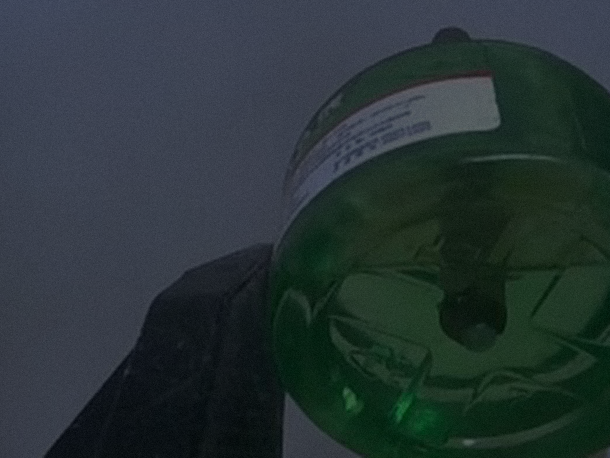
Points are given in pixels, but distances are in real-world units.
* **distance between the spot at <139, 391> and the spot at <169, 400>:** 0.3 centimetres
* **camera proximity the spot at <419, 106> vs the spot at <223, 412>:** the spot at <223, 412>
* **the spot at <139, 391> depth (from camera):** 7.5 centimetres
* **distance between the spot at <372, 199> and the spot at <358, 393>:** 2.2 centimetres
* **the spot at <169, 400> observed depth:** 7.3 centimetres
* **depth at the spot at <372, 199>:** 8.6 centimetres
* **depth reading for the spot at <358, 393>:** 9.5 centimetres
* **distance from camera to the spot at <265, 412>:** 9.1 centimetres
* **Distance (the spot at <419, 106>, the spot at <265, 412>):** 3.4 centimetres
